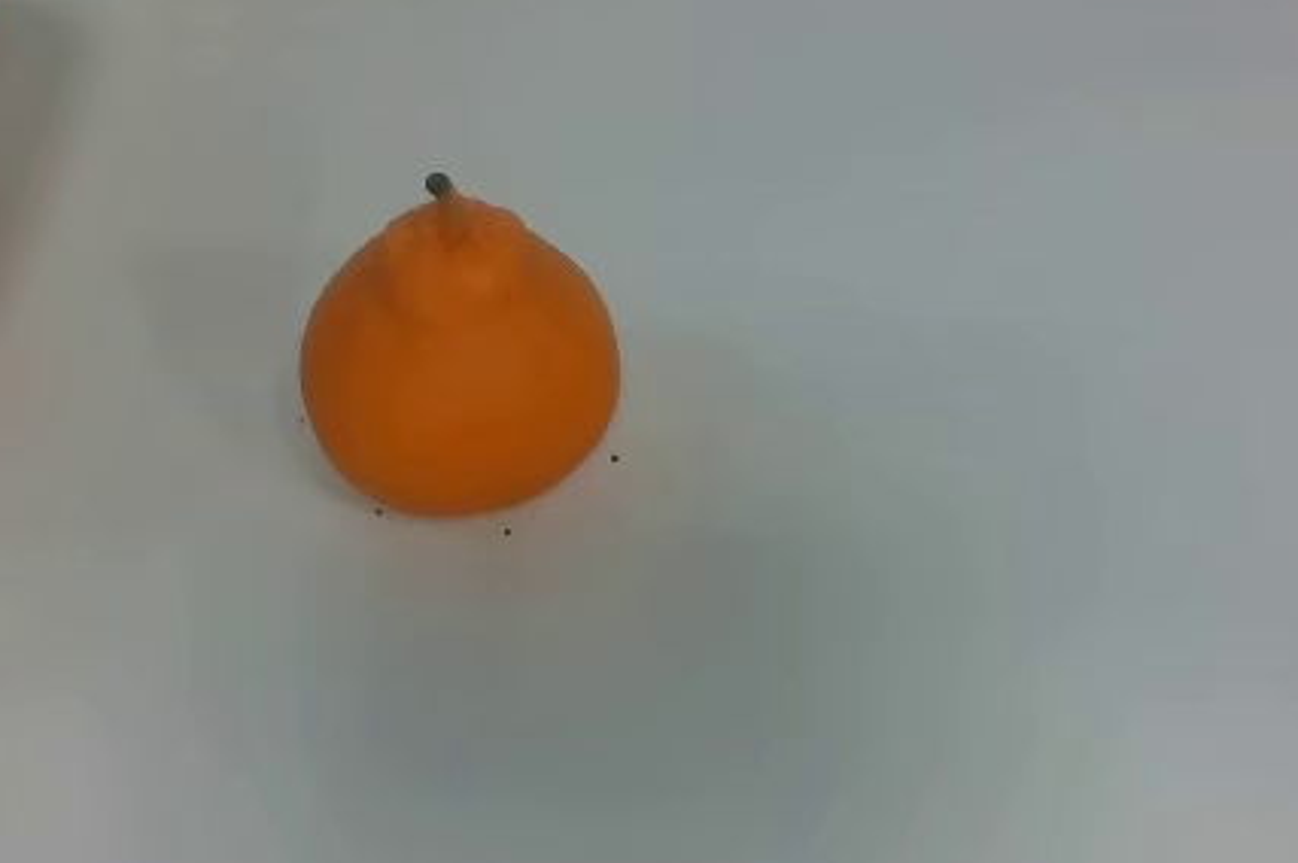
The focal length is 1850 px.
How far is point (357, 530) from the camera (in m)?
0.499
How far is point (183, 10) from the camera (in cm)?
66.5
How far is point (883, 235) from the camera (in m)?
0.575
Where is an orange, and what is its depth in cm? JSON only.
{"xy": [460, 360], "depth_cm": 45.4}
